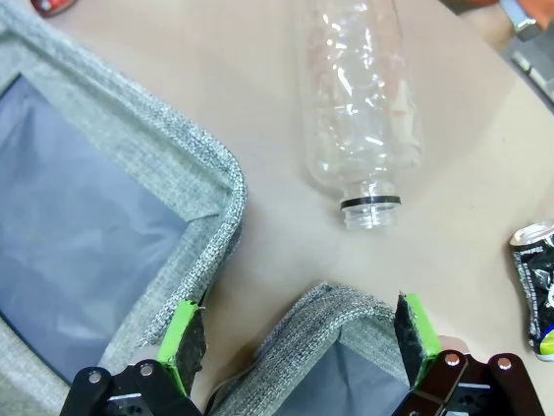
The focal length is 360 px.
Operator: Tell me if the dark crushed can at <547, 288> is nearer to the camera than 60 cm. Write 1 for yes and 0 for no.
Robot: 1
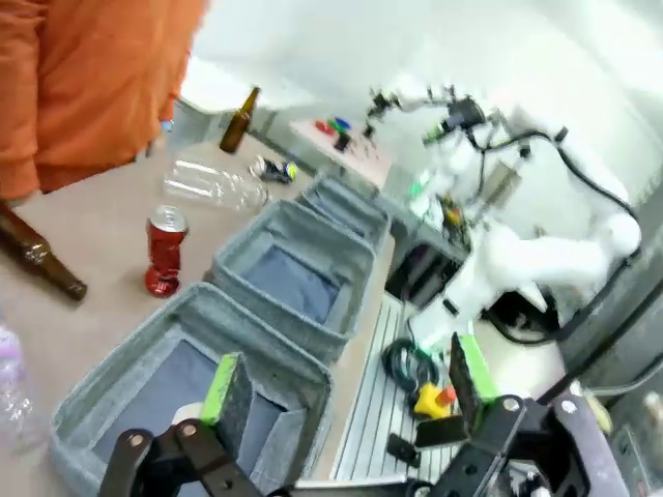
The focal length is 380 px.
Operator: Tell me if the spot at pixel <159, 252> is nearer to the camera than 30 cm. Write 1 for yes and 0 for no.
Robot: 0
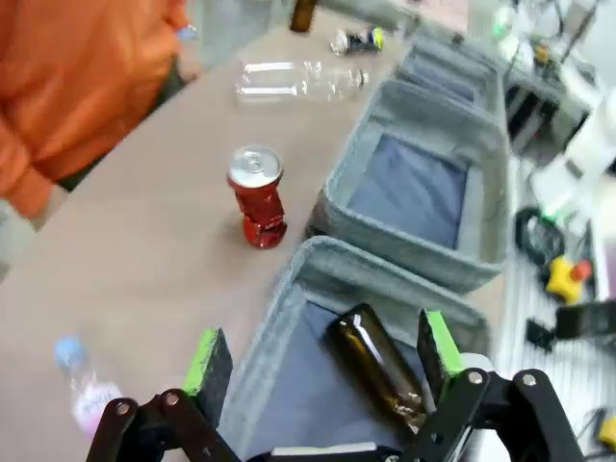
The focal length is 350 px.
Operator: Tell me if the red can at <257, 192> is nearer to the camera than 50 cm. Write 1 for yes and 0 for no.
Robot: 1
